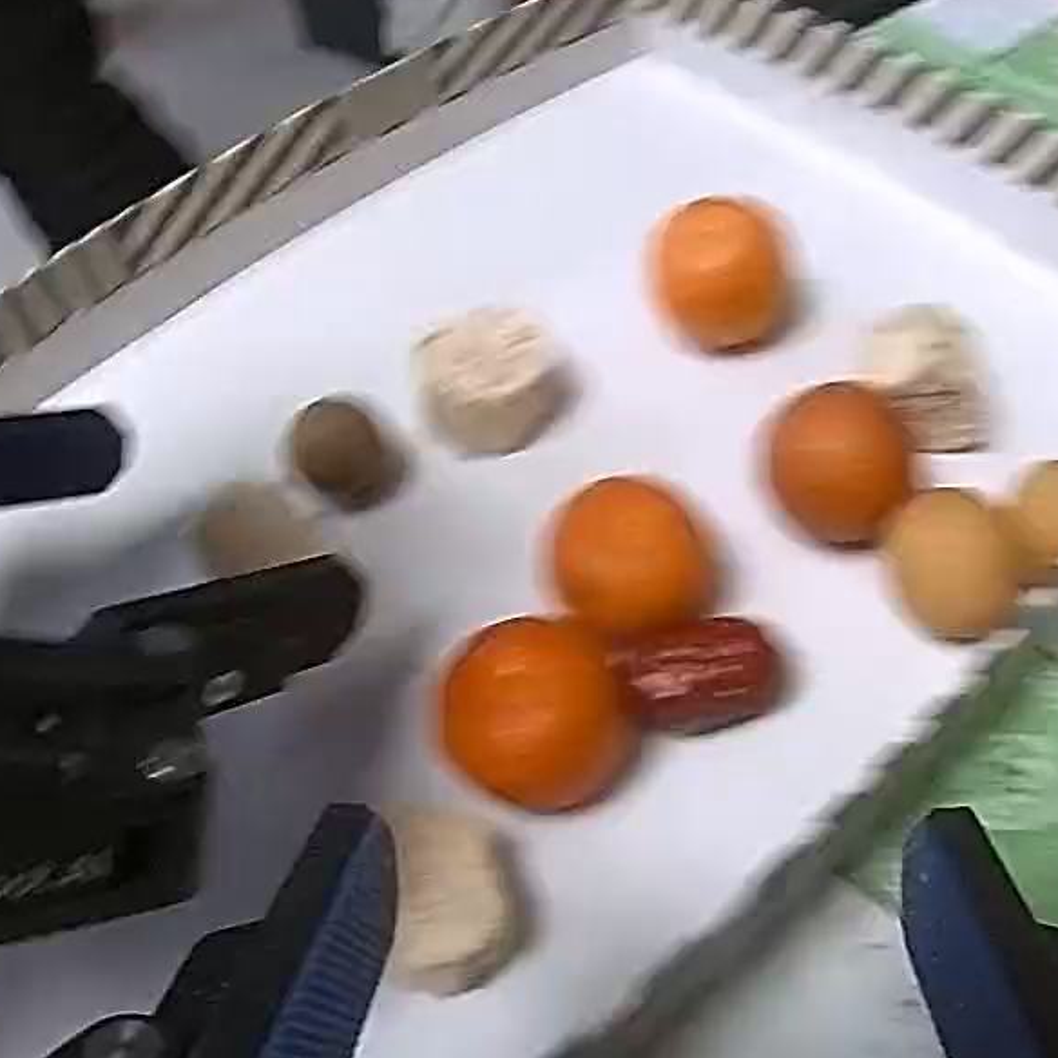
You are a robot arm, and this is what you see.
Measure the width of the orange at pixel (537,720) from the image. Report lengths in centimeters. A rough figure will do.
3

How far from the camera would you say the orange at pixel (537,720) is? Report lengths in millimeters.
173

